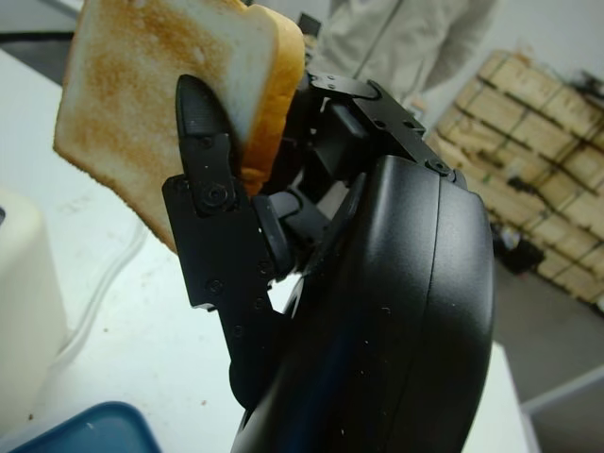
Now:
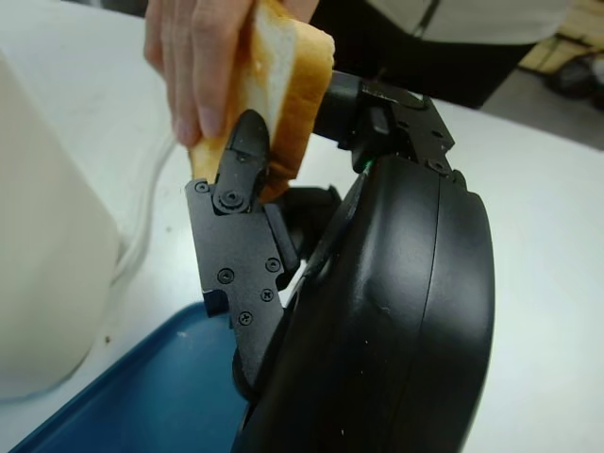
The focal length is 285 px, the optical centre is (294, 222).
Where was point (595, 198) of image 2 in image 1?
hidden
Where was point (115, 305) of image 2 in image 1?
[43, 389]
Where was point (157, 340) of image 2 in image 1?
[69, 427]
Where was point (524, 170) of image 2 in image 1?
hidden
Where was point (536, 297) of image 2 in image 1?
hidden
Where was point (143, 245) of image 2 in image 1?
[81, 341]
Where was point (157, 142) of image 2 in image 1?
[121, 251]
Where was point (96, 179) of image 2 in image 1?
[61, 274]
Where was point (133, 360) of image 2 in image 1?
[46, 439]
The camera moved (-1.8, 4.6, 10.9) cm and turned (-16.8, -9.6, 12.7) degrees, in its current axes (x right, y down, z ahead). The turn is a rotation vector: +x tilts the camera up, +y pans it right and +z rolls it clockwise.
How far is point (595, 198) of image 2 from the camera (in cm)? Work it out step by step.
Same point in image 1: hidden, so can't triangulate
Estimated depth ≈ 34.7 cm
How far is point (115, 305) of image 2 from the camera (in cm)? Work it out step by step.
Same point in image 1: (43, 389)
Lens distortion: too large to triangulate
Estimated depth ≈ 19.6 cm
